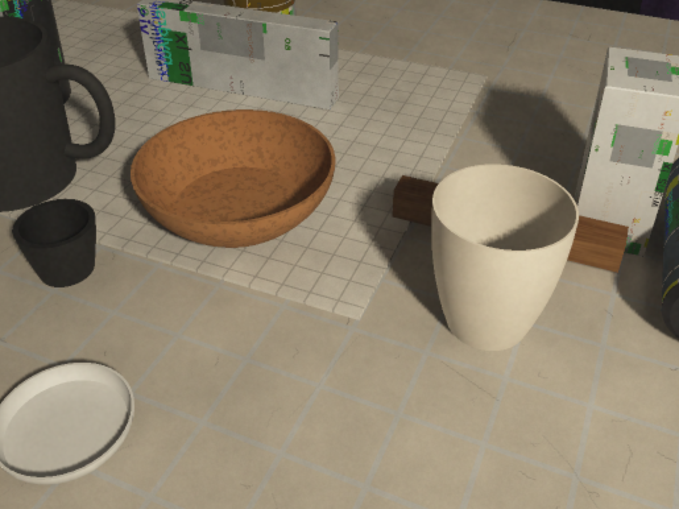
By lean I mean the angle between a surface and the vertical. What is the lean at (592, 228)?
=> 89 degrees
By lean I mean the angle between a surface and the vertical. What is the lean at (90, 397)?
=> 90 degrees
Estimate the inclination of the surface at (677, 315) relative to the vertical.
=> 1 degree
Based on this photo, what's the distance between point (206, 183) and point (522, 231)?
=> 220 mm
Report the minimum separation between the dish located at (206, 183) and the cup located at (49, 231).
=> 27 mm
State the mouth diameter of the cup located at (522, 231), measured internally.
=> 69 mm
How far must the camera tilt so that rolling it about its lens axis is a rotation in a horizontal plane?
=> 49 degrees
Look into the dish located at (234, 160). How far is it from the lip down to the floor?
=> 34 mm
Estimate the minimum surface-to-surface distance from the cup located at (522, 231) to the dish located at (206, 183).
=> 83 mm
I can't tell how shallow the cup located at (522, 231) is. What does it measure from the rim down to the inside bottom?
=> 74 mm
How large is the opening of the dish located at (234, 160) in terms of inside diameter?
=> 125 mm
